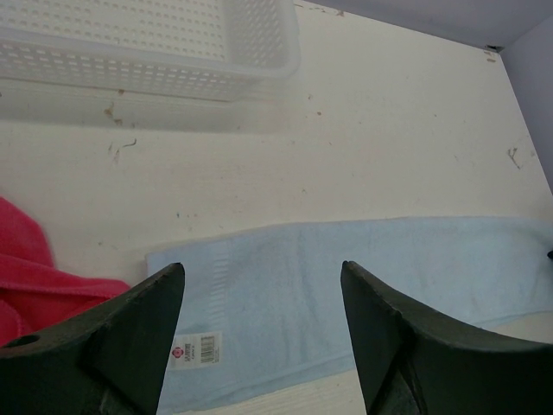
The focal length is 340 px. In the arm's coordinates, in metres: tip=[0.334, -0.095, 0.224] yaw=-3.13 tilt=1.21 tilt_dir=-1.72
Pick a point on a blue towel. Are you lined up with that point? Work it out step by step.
Blue towel: pixel (263, 285)
Spot straight below the gripper: (188, 299)
Gap right in the image ≈ 0.080 m
Gap up in the image ≈ 0.017 m
Image right, in the arm's axes = (cos(yaw), sin(yaw)) = (cos(-3.13), sin(-3.13)) = (-1.000, -0.012)
Image up, in the arm's axes = (-sin(yaw), cos(yaw)) = (0.012, -1.000)
Move = gap right × image right + gap up × image up = 0.080 × (-1.000, -0.012) + 0.017 × (0.012, -1.000) = (-0.080, -0.018) m
Goal = tip + move = (0.334, -0.095) + (-0.080, -0.018) = (0.254, -0.113) m
Length of the move = √((-0.080)² + (-0.018)²) = 0.082 m
Lined up (within 0.02 m)? 0.082 ≥ 0.02, so no
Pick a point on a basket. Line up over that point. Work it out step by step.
Basket: pixel (208, 49)
Spot straight below the gripper: (188, 299)
Gap right in the image ≈ -0.001 m
Gap up in the image ≈ 0.308 m
Image right, in the arm's axes = (cos(yaw), sin(yaw)) = (cos(-3.13), sin(-3.13)) = (-1.000, -0.012)
Image up, in the arm's axes = (-sin(yaw), cos(yaw)) = (0.012, -1.000)
Move = gap right × image right + gap up × image up = -0.001 × (-1.000, -0.012) + 0.308 × (0.012, -1.000) = (0.005, -0.308) m
Goal = tip + move = (0.334, -0.095) + (0.005, -0.308) = (0.339, -0.403) m
Length of the move = √(0.005² + (-0.308)²) = 0.308 m
Lined up to begin with (within 0.02 m)? 0.308 ≥ 0.02, so no
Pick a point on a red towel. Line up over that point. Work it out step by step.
Red towel: pixel (41, 296)
Spot straight below the gripper: (188, 299)
Gap right in the image ≈ -0.118 m
Gap up in the image ≈ -0.003 m
Image right, in the arm's axes = (cos(yaw), sin(yaw)) = (cos(-3.13), sin(-3.13)) = (-1.000, -0.012)
Image up, in the arm's axes = (-sin(yaw), cos(yaw)) = (0.012, -1.000)
Move = gap right × image right + gap up × image up = -0.118 × (-1.000, -0.012) + (-0.003) × (0.012, -1.000) = (0.118, 0.004) m
Goal = tip + move = (0.334, -0.095) + (0.118, 0.004) = (0.452, -0.091) m
Length of the move = √(0.118² + 0.004²) = 0.118 m
Lined up to begin with (within 0.02 m)? 0.118 ≥ 0.02, so no
